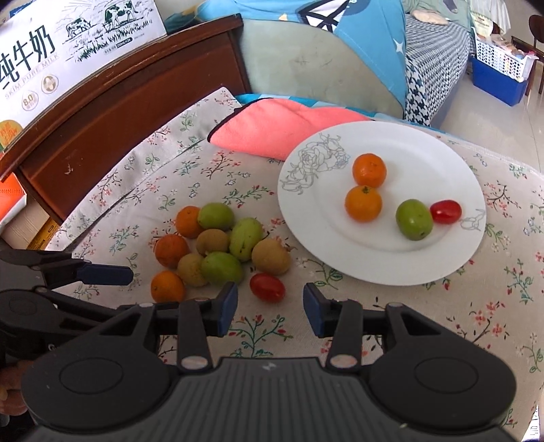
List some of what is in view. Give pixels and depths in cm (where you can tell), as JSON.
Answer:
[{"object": "milk carton", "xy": [68, 44]}, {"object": "cushioned seat", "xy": [326, 64], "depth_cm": 34.0}, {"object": "dark wooden cabinet", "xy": [112, 112], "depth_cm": 30.3}, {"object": "green fruit", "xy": [413, 219], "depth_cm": 17.0}, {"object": "folded pink cloth", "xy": [282, 127], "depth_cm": 29.8}, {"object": "white plate", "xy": [459, 163], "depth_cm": 20.6}]

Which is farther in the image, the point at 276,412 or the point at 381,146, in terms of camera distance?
the point at 381,146

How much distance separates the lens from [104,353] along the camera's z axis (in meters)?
0.052

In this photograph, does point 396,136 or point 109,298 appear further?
point 396,136

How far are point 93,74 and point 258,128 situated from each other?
0.299m

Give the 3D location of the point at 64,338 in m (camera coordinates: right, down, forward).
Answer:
(-0.096, 0.052, 0.082)

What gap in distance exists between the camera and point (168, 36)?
0.309m

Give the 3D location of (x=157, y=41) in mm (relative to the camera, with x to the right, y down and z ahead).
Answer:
(-173, -292, 287)

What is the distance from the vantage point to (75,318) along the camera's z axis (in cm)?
9.8

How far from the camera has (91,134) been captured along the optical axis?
0.295 meters

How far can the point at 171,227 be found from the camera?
26.1 cm

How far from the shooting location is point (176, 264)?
21.6 cm

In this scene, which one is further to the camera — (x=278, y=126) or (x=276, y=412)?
(x=278, y=126)

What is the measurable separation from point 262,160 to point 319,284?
7.06 inches

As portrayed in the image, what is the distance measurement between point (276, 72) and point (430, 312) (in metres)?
0.462

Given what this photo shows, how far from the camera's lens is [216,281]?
7.29 inches

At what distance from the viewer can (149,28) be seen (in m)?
0.305

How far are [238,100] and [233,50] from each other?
0.367 feet
